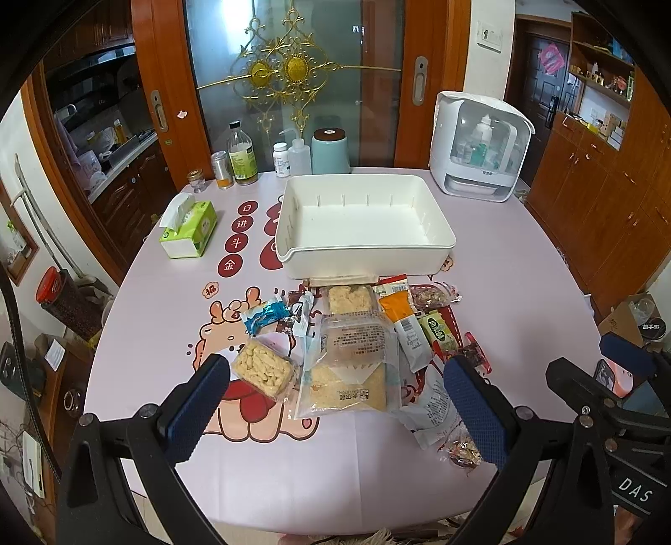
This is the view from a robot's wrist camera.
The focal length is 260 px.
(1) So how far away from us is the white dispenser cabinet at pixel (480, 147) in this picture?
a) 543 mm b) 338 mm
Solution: a
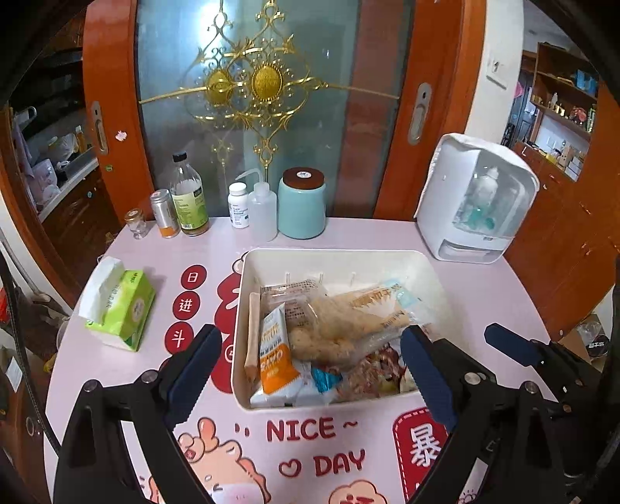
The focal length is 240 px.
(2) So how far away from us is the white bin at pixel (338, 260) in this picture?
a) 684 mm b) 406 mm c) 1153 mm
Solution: b
